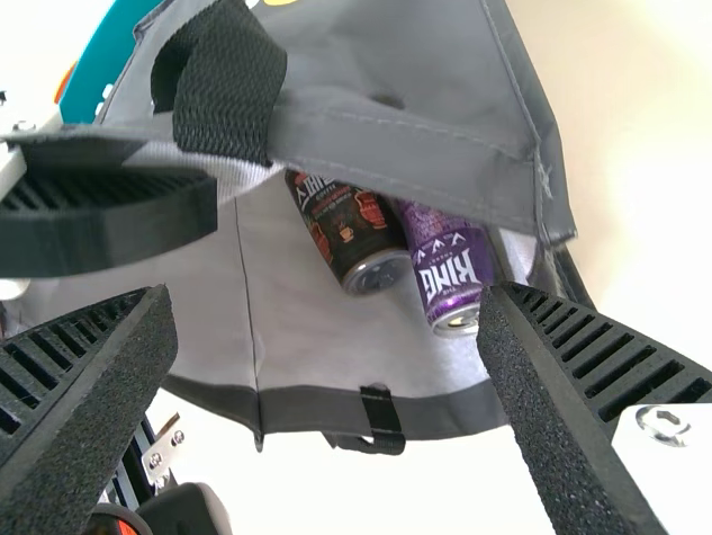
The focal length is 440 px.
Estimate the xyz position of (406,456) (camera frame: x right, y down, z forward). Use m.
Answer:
(0.038, 0.143, 0.333)

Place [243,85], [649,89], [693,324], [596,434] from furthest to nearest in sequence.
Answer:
[649,89], [693,324], [243,85], [596,434]

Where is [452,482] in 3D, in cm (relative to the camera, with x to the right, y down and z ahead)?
(6.9, 15.3, 31.2)

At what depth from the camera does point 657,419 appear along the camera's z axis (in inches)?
2.47

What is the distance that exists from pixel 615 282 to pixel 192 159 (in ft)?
0.887

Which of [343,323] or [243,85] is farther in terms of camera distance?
[343,323]

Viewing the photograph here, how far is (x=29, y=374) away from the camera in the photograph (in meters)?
0.077

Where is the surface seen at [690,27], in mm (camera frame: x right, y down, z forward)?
(232, -167, 303)

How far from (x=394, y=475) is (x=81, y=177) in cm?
29.1

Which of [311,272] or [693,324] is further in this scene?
[311,272]

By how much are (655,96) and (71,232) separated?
0.358 m

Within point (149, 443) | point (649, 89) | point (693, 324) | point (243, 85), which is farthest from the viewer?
point (149, 443)

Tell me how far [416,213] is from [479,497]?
0.657 feet

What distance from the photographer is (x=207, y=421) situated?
434mm

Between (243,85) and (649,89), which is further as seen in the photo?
(649,89)

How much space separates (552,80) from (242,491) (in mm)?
435

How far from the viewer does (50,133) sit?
140mm

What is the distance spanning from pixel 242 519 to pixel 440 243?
0.990 feet

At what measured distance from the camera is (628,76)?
31.6 centimetres

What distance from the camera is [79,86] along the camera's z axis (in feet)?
1.995

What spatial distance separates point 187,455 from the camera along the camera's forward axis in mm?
437

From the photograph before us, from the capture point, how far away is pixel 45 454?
6.3cm

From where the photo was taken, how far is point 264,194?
0.397 metres
